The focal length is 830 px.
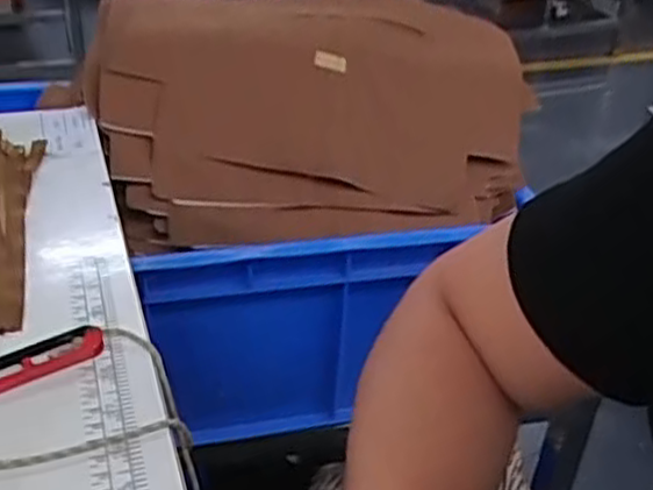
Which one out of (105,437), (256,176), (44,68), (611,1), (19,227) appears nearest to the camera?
(105,437)

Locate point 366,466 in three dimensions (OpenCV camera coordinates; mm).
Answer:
(18, 98, 368)

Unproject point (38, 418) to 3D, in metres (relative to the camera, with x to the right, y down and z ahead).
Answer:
(-0.131, 0.079, 0.377)

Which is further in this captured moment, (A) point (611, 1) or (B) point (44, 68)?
(A) point (611, 1)

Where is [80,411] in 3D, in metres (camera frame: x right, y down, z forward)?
(-0.114, 0.077, 0.382)

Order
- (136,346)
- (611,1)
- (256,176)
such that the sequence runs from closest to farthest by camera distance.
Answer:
(136,346) < (256,176) < (611,1)

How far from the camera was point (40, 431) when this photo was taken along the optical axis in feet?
1.215

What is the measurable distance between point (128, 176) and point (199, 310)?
0.384ft

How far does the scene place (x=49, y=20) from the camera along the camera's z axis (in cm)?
204.9

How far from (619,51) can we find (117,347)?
2.548 metres

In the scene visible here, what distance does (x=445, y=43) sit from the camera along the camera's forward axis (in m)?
0.743

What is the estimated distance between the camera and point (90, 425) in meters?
0.375

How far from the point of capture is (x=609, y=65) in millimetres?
2613

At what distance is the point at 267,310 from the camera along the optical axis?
0.649 metres

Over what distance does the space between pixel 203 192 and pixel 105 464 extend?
0.321 m

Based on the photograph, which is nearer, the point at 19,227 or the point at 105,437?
the point at 105,437

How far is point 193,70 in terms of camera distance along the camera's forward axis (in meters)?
0.641

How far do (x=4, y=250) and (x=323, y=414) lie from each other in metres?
0.347

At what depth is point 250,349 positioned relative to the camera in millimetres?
670

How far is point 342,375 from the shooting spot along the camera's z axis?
71.2cm

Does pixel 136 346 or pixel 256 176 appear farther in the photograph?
pixel 256 176

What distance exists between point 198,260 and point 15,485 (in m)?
0.274

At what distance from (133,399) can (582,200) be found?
232 millimetres
